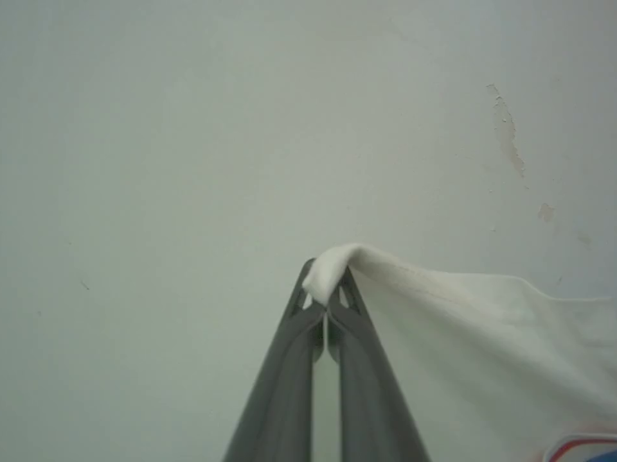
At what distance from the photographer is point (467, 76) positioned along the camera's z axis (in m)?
0.28

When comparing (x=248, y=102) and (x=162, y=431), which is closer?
(x=162, y=431)

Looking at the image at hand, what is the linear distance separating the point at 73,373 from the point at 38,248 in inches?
3.70

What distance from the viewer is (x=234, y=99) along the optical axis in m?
0.26

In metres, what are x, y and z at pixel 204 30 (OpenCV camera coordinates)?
(-0.089, -0.171, 0.268)

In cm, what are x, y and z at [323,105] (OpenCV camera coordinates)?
(1.3, -10.7, 26.6)

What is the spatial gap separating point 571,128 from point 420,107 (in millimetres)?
156

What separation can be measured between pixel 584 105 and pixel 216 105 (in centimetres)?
35.2

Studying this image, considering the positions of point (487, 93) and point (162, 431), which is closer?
point (162, 431)

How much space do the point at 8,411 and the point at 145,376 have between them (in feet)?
0.30

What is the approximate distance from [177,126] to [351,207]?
152 millimetres

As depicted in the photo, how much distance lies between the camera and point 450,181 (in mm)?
264

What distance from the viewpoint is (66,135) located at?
252 mm

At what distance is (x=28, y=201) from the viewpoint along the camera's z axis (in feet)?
0.80

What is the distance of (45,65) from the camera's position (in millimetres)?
265

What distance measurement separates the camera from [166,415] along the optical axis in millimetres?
218

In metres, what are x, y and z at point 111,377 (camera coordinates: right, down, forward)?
(-0.134, 0.100, 0.224)

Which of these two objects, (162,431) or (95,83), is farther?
(95,83)

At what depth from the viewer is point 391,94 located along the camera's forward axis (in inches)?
10.74

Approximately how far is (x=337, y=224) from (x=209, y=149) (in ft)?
0.38

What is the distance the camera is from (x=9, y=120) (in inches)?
10.31
